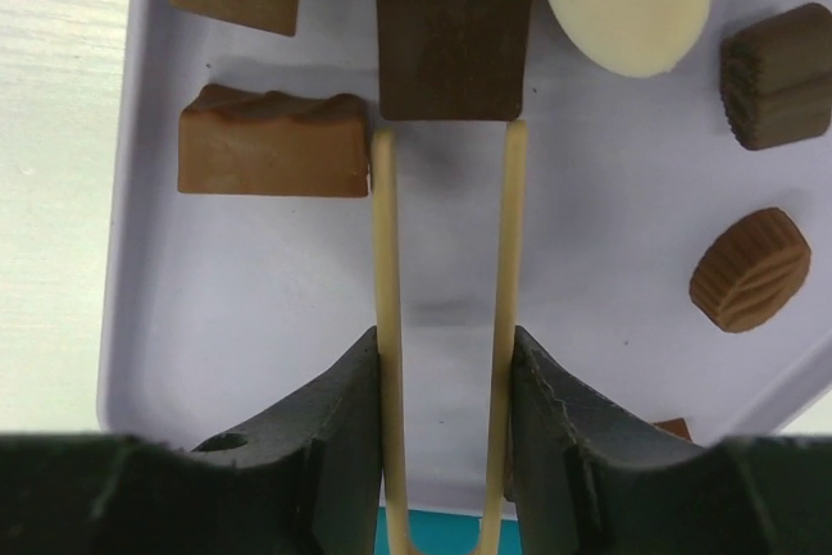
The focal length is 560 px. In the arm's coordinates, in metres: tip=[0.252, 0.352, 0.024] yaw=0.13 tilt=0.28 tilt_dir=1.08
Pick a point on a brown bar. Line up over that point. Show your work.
Brown bar: at (268, 144)
Going straight down, the gripper lands at: (440, 308)
Gap right in the image ≈ -0.033 m
Gap up in the image ≈ 0.061 m
Image right, in the arm's axes = (cos(yaw), sin(yaw)) = (cos(0.13), sin(0.13)) = (0.992, 0.130)
Image up, in the arm's axes = (-sin(yaw), cos(yaw)) = (-0.130, 0.992)
Move = gap right · image right + gap up · image up = -0.033 · (0.992, 0.130) + 0.061 · (-0.130, 0.992) = (-0.041, 0.056) m
Goal = tip + move = (0.252, 0.352) + (-0.041, 0.056) = (0.211, 0.408) m
Distance to move = √((-0.041)² + 0.056²) = 0.069 m
Lined up before moving (within 0.02 m)? 0.069 ≥ 0.02, so no
